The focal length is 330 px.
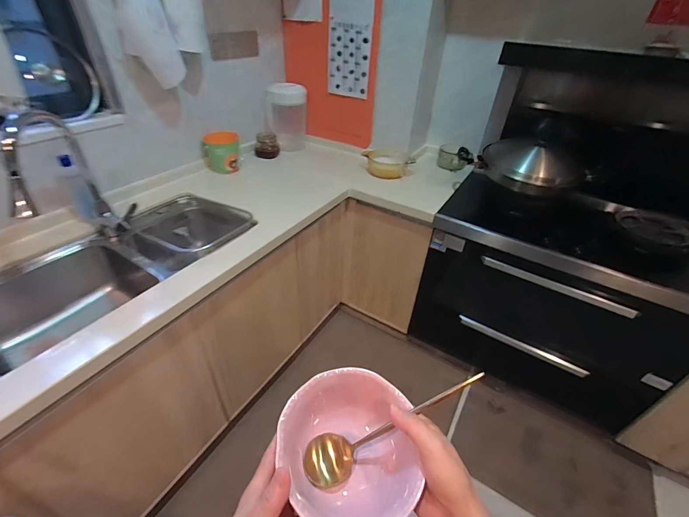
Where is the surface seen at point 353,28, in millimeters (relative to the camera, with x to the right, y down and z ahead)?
(37, -942, 1353)

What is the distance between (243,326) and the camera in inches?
44.92

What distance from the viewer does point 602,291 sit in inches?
42.08

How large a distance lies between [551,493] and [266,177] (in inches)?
70.67

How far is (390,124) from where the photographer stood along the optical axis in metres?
1.534

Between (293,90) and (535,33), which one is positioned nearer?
(535,33)

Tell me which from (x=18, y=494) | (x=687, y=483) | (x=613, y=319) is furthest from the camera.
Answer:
(x=687, y=483)

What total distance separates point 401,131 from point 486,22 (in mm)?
515

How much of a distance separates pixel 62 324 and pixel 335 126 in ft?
4.458

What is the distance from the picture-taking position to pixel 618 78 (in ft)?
4.354

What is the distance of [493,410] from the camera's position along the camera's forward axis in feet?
4.799

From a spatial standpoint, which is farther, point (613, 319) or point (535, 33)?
point (535, 33)

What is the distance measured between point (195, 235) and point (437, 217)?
0.926 m

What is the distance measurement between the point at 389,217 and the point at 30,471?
4.144ft

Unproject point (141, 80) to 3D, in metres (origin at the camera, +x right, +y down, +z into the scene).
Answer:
(-0.667, -0.585, 1.089)

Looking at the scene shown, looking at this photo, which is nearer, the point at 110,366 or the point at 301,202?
the point at 110,366

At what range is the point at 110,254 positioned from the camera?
3.365 feet

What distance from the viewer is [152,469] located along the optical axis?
1016 millimetres

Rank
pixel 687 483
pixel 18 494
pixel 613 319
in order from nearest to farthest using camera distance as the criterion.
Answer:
pixel 18 494 → pixel 613 319 → pixel 687 483

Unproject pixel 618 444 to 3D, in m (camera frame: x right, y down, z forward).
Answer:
(1.082, 0.735, 1.305)

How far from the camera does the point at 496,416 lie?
1.450 metres

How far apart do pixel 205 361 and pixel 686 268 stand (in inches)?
64.84

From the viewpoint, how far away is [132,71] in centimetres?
105.6
